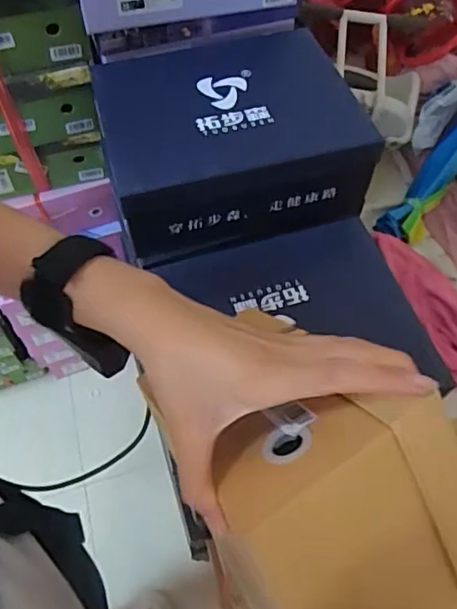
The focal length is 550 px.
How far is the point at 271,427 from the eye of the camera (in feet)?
1.035

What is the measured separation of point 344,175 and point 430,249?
634mm

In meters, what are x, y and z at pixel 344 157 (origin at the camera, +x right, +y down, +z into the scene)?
(0.122, -0.156, 0.566)

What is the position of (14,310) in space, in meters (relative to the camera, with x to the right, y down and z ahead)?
(-0.410, 0.009, 1.046)

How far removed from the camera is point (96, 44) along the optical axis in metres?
0.653

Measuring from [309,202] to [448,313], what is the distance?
466mm

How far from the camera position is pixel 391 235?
1072 mm

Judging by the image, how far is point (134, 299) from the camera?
0.312 metres

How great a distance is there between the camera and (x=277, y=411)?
0.323 metres

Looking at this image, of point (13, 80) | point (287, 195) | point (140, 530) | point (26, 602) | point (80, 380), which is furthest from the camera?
point (80, 380)

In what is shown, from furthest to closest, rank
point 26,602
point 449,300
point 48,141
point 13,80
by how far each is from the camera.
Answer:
point 449,300
point 48,141
point 13,80
point 26,602

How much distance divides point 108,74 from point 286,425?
537 mm

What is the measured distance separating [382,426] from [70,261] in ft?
0.615

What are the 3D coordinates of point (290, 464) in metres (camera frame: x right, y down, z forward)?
(0.030, 0.076, 0.286)

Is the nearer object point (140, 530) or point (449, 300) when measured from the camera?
point (449, 300)

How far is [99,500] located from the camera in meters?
1.216

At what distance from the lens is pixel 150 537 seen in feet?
3.994

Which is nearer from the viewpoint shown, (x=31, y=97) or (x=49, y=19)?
(x=49, y=19)

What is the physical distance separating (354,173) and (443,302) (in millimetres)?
476

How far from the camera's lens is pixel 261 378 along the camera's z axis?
0.280 metres

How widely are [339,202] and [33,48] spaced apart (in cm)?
43.8

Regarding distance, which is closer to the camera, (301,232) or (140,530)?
(301,232)

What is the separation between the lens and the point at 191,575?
1.215 metres
